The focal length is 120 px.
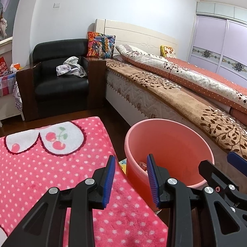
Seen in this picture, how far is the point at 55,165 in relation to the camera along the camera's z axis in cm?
22.2

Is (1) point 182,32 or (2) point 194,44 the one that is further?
(2) point 194,44

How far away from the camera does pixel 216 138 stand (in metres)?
0.39

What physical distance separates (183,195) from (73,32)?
1.95 metres

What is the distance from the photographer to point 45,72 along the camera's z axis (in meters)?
1.15

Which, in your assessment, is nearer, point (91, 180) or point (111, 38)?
point (91, 180)

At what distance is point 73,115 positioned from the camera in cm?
121.6

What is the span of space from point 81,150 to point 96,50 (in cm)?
146.7

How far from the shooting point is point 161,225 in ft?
0.46

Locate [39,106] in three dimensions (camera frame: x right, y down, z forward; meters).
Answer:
(-0.824, -0.172, 0.998)

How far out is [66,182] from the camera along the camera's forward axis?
0.650ft

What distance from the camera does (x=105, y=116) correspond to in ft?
4.18

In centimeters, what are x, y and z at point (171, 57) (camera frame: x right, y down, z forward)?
(81.9, -116.5, 184.3)

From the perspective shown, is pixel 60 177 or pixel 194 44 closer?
pixel 60 177

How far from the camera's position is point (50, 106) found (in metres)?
1.07

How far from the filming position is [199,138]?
300 mm

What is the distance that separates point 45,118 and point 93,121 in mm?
1063

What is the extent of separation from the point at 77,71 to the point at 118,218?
1298 mm

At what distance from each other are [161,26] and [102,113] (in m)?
1.98

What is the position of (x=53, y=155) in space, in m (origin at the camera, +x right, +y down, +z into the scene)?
(-0.160, 0.070, 0.243)

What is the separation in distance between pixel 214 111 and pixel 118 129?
32.04 inches

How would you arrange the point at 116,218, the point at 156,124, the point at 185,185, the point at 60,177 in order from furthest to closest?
the point at 156,124 > the point at 60,177 > the point at 116,218 > the point at 185,185

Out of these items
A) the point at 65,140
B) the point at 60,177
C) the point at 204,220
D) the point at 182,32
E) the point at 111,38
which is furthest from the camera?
the point at 182,32
